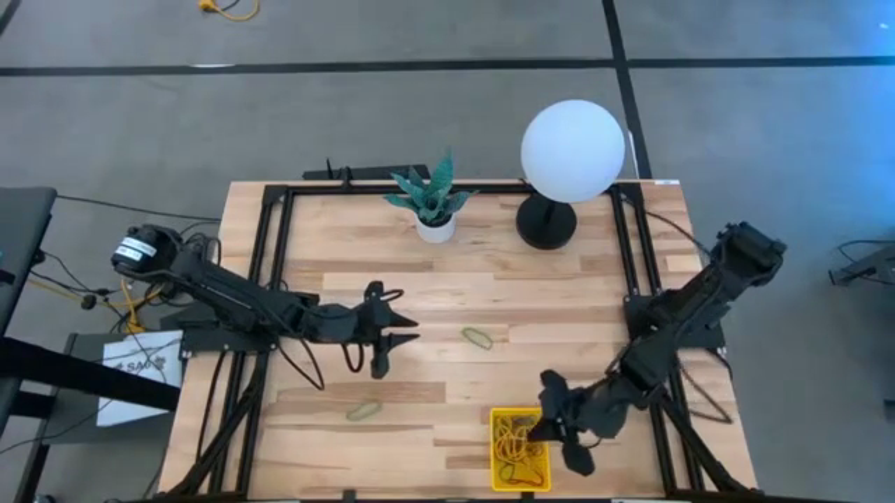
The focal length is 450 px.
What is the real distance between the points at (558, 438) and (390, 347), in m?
0.335
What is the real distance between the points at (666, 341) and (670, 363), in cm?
3.5
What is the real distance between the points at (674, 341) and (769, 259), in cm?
18.5
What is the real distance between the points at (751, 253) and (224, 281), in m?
0.826
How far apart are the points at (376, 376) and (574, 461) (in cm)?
36.1
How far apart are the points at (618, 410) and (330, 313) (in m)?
0.471
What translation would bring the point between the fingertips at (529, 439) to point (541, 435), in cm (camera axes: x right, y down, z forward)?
1.7, -2.0, -2.9
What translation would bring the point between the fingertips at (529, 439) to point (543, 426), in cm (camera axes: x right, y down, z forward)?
2.3, -2.9, -1.5
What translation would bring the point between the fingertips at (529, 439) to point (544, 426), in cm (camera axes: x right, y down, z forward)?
2.5, -2.9, -1.4
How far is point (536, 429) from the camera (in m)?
0.814
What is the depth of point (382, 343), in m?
0.827
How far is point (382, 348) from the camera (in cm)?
82.8
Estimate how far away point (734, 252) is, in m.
0.692
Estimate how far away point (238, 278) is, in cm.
73.3
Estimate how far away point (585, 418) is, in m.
0.751
